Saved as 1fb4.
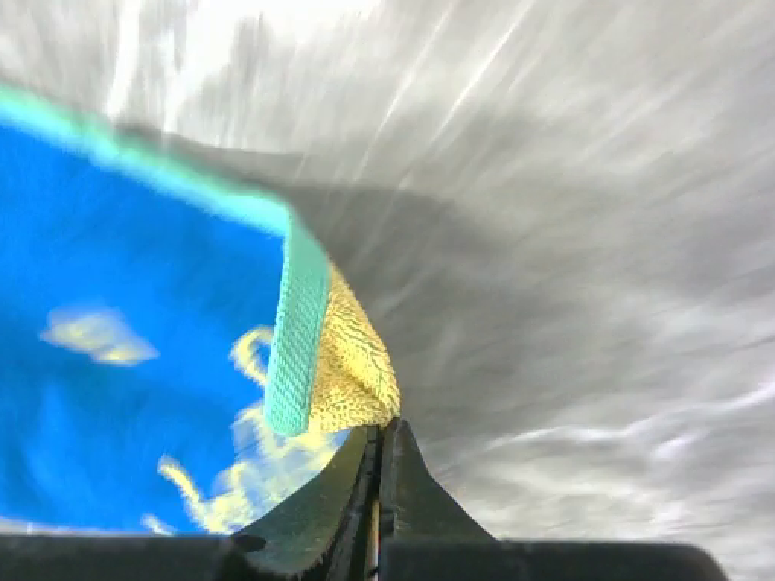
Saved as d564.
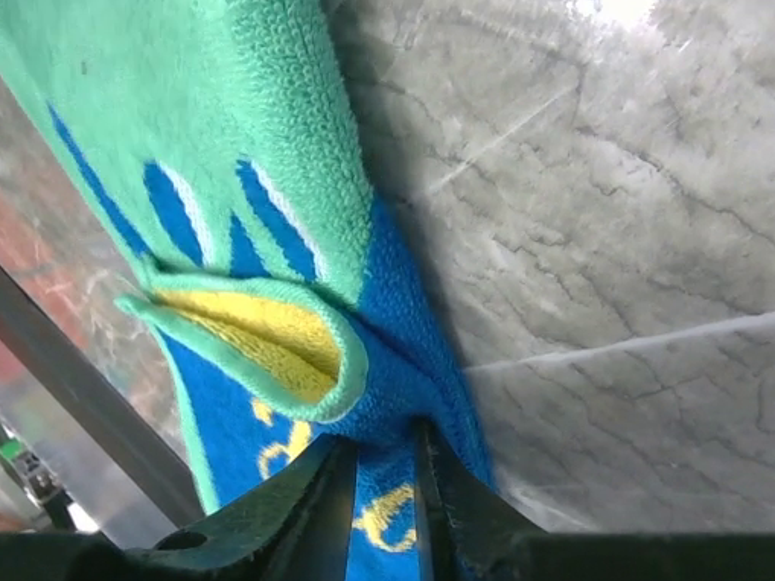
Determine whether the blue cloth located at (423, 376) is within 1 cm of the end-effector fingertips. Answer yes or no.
No

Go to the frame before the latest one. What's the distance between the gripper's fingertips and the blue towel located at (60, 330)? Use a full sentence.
From the end effector fingertips to the blue towel located at (60, 330) it is 16.9 cm.

